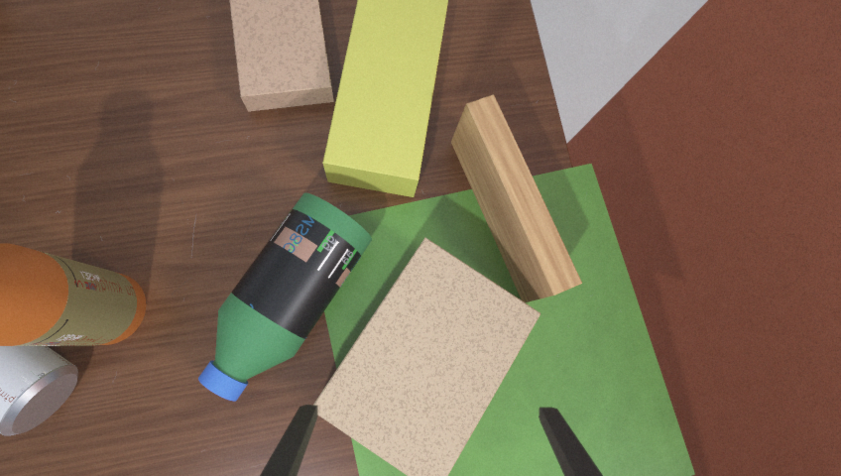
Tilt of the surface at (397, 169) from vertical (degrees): 90
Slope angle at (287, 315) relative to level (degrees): 30
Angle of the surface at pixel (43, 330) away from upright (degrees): 0
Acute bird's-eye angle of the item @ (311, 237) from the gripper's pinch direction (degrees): 59
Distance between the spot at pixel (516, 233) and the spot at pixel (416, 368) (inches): 4.7
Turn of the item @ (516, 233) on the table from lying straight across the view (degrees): 67
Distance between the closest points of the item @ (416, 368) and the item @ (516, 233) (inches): 0.5
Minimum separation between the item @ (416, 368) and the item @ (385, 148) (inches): 1.8
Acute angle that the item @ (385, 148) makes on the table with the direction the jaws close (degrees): 82
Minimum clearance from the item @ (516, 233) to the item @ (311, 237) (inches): 3.8
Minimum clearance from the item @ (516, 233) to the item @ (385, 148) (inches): 0.9
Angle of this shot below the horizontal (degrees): 77
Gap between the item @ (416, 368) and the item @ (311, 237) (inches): 1.2
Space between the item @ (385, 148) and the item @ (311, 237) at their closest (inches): 1.0
